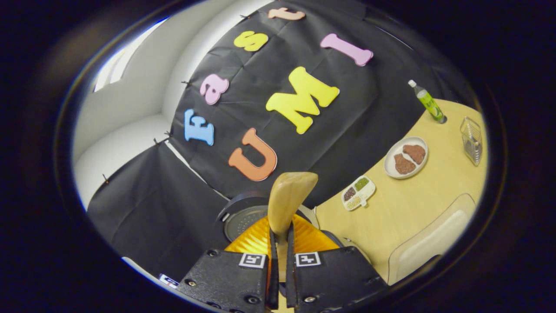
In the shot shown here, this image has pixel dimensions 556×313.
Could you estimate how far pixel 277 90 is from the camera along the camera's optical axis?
2.376 feet

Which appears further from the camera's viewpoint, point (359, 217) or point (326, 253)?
point (359, 217)

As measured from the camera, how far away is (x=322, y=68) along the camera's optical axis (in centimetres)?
58.8

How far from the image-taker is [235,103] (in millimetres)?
813

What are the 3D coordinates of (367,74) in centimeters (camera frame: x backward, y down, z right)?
(-48.8, -51.8, 47.7)

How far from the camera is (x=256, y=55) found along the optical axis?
652mm

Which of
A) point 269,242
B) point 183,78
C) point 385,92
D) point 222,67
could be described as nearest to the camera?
point 269,242

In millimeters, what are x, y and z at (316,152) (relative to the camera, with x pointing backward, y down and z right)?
(-753, -47, 217)

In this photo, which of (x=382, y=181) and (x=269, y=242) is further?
(x=382, y=181)

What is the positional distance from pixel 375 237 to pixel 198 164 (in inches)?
48.27

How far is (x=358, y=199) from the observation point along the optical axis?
1.628ft

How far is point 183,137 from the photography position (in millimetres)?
1006

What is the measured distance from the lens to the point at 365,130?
2.058 feet

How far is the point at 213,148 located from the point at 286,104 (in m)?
0.617

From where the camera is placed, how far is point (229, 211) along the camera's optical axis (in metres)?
0.281

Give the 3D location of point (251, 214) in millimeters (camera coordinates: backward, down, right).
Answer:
(-292, 140, -59)

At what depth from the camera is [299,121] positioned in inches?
29.24

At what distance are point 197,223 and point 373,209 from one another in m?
1.154

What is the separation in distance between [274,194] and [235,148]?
85.9cm

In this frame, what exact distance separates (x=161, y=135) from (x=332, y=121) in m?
1.535

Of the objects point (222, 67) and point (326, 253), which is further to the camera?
point (222, 67)

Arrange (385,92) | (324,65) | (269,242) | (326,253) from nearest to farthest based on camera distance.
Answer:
(326,253) → (269,242) → (385,92) → (324,65)

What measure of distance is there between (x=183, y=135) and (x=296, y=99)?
981mm
